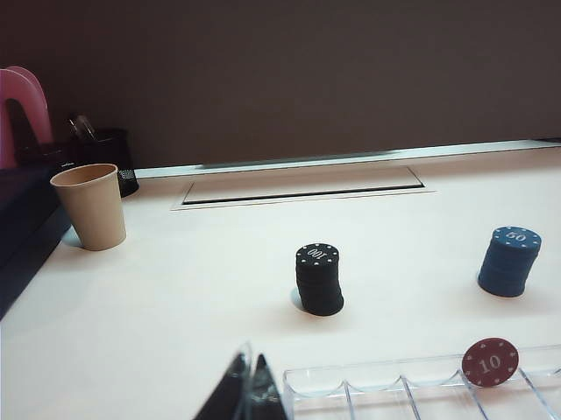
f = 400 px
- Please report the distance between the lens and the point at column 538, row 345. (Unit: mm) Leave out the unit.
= 306
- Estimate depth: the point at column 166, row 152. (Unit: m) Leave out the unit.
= 0.707
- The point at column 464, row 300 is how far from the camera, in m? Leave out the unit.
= 0.359
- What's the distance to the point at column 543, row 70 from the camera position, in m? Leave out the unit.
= 0.648
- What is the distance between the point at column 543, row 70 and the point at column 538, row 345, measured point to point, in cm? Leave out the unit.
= 52.6
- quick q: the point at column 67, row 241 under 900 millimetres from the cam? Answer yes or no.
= Yes.
